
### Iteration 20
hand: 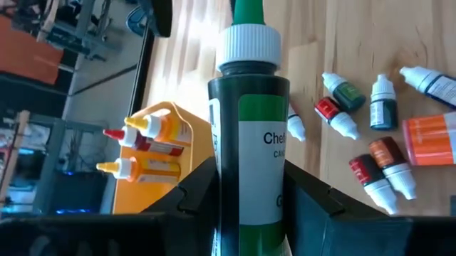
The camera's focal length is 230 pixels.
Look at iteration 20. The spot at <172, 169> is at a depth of 36 centimeters.

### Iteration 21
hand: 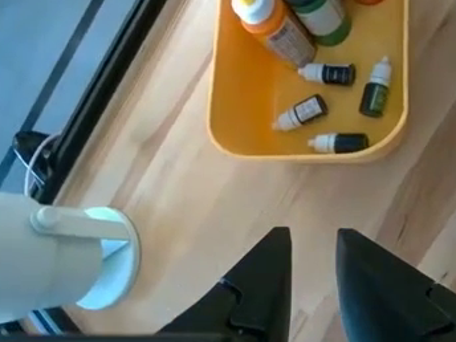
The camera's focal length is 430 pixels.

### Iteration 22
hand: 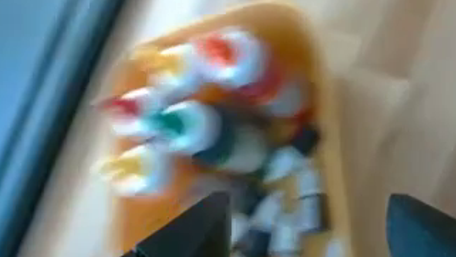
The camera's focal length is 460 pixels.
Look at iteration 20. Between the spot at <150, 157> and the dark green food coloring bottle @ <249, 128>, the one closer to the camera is the dark green food coloring bottle @ <249, 128>.

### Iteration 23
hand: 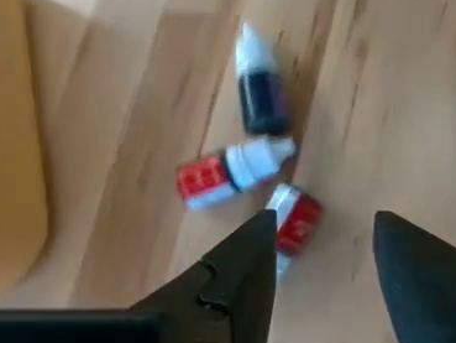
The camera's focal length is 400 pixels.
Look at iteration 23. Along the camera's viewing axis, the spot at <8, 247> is 18 centimeters out.
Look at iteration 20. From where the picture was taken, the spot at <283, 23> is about 30 centimeters away.
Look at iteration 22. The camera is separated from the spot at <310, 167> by 30 centimeters.
